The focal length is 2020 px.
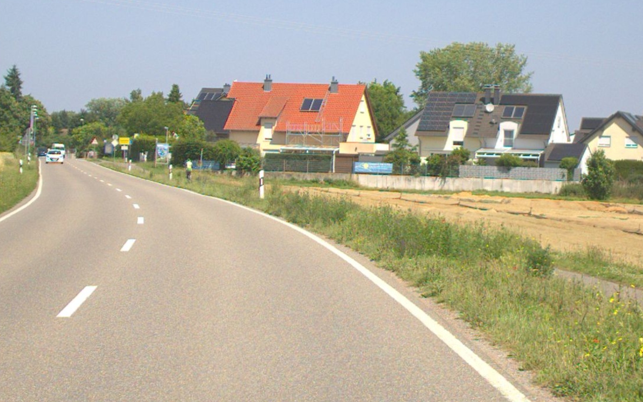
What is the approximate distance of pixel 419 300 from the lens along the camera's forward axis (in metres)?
20.1

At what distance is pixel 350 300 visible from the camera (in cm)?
2016

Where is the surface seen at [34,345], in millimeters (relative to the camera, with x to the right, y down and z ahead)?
(-2252, 1124, 15803)

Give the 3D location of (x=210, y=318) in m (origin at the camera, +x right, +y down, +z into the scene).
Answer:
(-1.00, 1.05, 18.28)

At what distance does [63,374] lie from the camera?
13762 mm

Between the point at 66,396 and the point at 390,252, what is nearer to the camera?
the point at 66,396

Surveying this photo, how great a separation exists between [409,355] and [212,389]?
2456 mm

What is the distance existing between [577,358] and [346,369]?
5.31 feet

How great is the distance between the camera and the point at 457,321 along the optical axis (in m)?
18.3

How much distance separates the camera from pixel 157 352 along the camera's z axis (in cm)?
1515

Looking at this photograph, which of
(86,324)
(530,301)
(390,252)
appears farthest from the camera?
(390,252)

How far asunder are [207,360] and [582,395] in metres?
3.45

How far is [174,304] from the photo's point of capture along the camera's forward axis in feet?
65.5

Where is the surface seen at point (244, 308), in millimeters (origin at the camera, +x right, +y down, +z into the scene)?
(-737, 1023, 19280)

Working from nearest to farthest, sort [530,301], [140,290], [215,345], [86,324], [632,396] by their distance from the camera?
[632,396] < [215,345] < [86,324] < [530,301] < [140,290]

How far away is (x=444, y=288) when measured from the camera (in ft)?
71.0

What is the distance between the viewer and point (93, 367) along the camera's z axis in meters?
14.3

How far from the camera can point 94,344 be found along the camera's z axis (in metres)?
15.8

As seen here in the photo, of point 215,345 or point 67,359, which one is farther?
point 215,345

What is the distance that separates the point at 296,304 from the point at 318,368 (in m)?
5.68

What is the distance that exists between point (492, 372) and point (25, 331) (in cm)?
487

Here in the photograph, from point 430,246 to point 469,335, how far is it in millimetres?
9698

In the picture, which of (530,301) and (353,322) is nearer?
(353,322)
